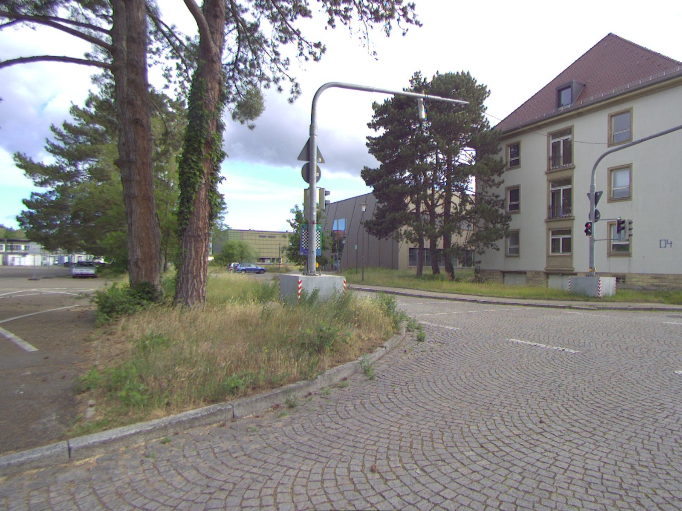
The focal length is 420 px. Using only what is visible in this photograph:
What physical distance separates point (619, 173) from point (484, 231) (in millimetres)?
9220

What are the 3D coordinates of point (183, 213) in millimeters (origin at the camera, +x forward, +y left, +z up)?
(9658, 3529, 914)

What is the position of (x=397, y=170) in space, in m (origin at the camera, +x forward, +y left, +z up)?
(33.99, -4.60, 6.63)

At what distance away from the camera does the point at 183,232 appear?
9.69 metres

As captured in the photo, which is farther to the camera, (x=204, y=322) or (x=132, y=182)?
(x=132, y=182)

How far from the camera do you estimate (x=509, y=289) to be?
788 inches

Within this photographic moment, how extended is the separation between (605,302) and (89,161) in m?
42.7

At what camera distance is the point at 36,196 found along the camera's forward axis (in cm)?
3740

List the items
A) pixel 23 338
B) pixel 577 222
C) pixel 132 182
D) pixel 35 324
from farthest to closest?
1. pixel 577 222
2. pixel 132 182
3. pixel 35 324
4. pixel 23 338

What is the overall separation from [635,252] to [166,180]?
37.3m

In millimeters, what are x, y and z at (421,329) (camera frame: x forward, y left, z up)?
(8739, -1704, -1498)

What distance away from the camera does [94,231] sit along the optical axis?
4294cm

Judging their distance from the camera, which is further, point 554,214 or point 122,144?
point 554,214

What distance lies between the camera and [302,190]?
1200 cm

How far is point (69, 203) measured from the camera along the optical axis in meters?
35.8

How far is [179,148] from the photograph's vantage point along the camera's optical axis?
9.80 meters

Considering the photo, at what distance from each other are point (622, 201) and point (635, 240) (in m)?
2.57

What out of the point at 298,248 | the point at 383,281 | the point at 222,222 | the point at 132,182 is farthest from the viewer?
the point at 222,222

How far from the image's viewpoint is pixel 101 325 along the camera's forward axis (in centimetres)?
800

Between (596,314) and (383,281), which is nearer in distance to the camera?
(596,314)

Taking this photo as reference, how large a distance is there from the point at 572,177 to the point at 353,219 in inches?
1240

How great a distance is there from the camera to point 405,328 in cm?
912

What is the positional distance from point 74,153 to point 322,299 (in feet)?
133
